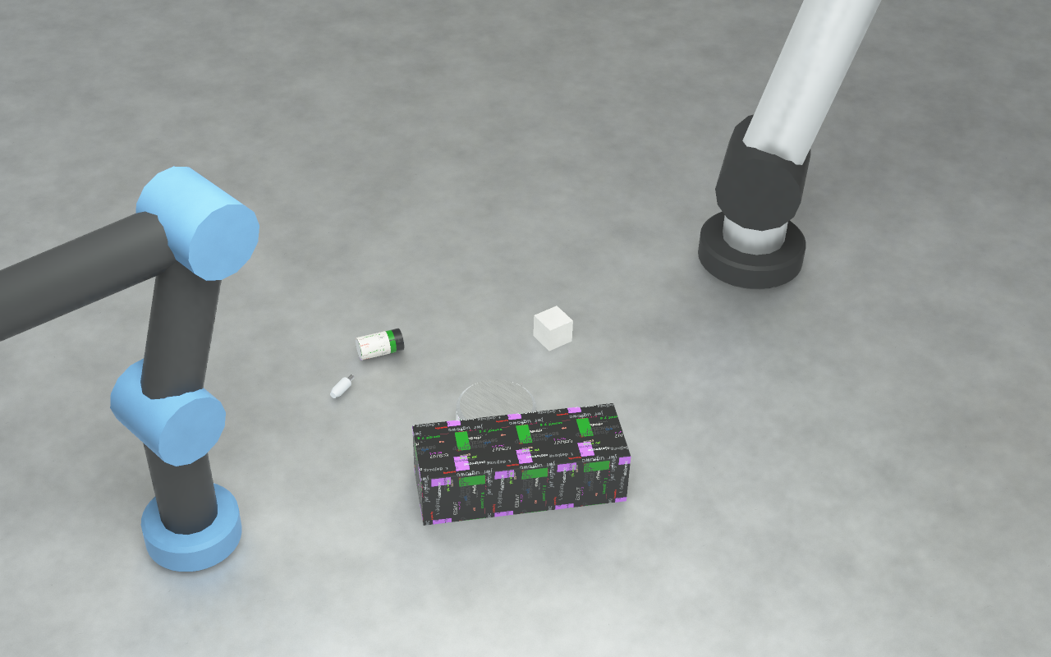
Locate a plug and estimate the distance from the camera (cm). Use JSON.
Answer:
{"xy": [341, 386], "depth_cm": 147.2}

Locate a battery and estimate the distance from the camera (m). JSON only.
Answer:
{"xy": [379, 343], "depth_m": 1.511}

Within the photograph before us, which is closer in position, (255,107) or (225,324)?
(225,324)

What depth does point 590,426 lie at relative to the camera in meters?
1.354

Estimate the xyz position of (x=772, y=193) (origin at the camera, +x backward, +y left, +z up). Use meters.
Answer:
(-1.550, -0.284, 0.155)

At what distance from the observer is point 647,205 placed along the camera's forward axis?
69.47 inches

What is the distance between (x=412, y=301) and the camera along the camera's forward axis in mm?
1603

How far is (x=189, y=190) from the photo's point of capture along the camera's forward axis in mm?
1103

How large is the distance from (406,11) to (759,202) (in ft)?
2.758

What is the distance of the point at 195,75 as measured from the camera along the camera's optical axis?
1.994 meters

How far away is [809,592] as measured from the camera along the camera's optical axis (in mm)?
1284

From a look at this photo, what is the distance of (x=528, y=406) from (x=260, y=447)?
28.4cm

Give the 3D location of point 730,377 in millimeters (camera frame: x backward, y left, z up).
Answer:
(-1513, -230, -55)

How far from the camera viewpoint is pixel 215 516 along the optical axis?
4.237 feet

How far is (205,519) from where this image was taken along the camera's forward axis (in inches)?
50.25

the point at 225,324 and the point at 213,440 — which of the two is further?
the point at 225,324

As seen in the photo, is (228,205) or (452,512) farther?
(452,512)

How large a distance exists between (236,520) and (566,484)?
322mm

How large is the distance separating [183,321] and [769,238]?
761mm
